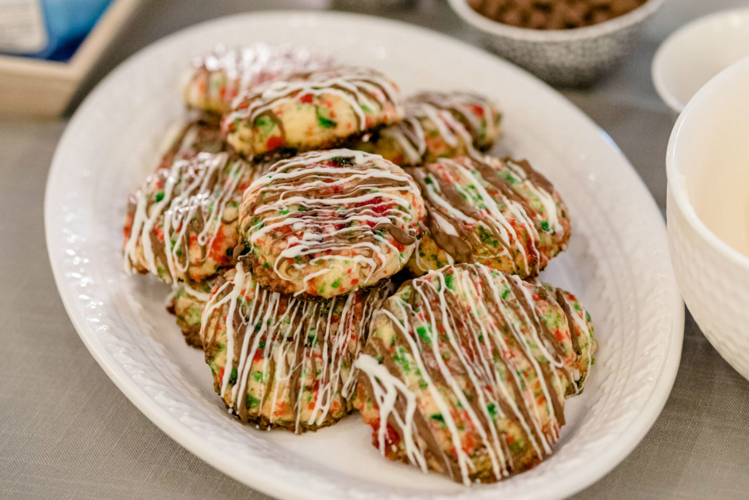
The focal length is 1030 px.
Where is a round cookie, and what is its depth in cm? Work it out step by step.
Location: (466, 374)
Edge pixels: (372, 432), (583, 311)
Size in pixels = √((583 − 372)² + (432 − 311)²) = 243 px
True size ≈ 7.3 cm
Depth = focal length × true size ÷ size in pixels = 1030 × 7.3 ÷ 243 = 30.9 cm
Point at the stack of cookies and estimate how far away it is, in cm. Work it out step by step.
Location: (363, 261)
Edge pixels: (187, 119), (561, 419)
Size in pixels = √((561 − 187)² + (419 − 119)²) = 479 px
True size ≈ 15.6 cm
Depth = focal length × true size ÷ size in pixels = 1030 × 15.6 ÷ 479 = 33.5 cm
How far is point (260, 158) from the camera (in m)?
0.377
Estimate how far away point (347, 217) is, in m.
0.329
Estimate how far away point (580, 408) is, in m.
0.331
